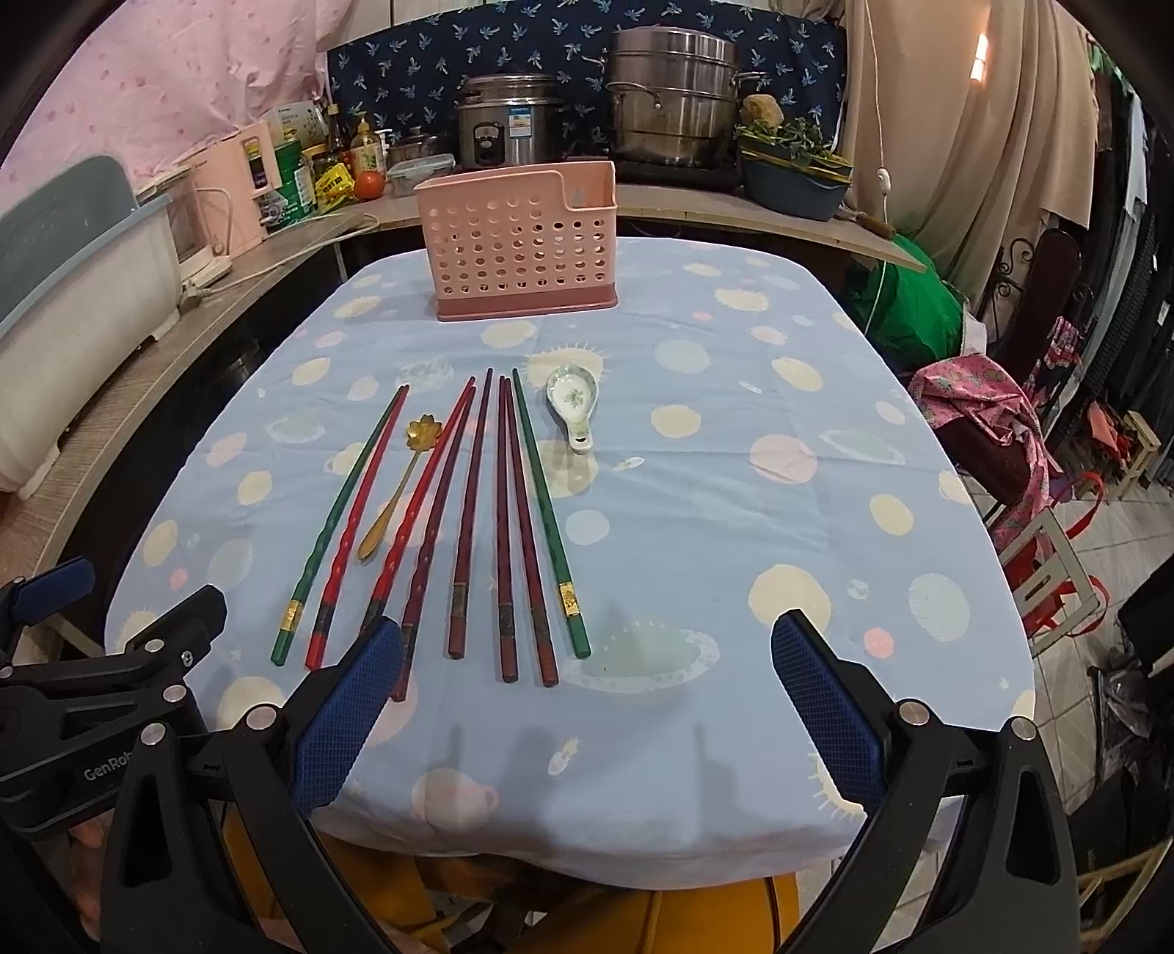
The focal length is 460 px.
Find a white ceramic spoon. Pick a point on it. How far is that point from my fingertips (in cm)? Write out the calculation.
Where the fingertips would meet: at (593, 618), depth ≈ 12.9 cm
White ceramic spoon: at (574, 401), depth ≈ 32.7 cm
Forward = object depth - fingertip depth = 32.7 - 12.9 = 19.8 cm
Right of the fingertips ≈ -1.2 cm
Down from the fingertips ≈ -10.3 cm
Straight-line distance = √(forward² + right² + down²) = √(19.8² + (-1.2)² + (-10.3)²) = 22.4 cm
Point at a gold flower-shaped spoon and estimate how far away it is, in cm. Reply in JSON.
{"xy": [400, 481], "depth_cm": 28.1}
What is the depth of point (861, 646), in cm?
20.0
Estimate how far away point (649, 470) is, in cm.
28.3
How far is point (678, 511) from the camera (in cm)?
26.2
